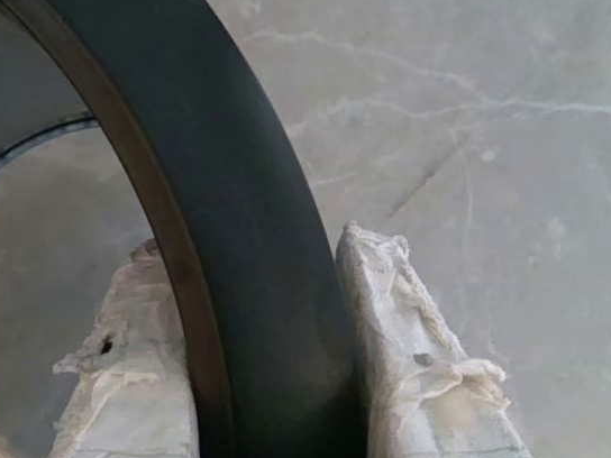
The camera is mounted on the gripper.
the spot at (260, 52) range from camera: 0.53 m
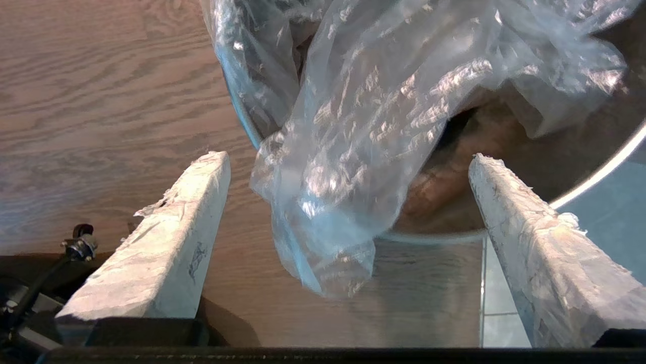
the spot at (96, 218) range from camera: 0.52 m
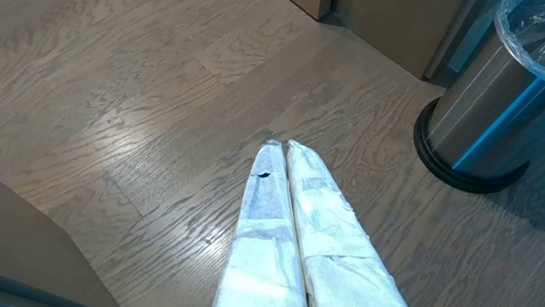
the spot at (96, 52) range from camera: 0.98 m
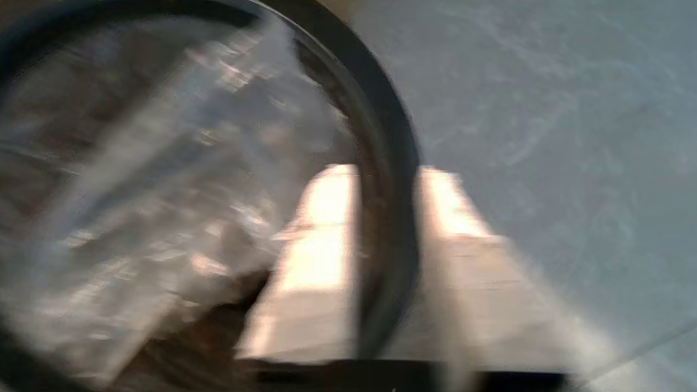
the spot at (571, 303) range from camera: 0.52 m
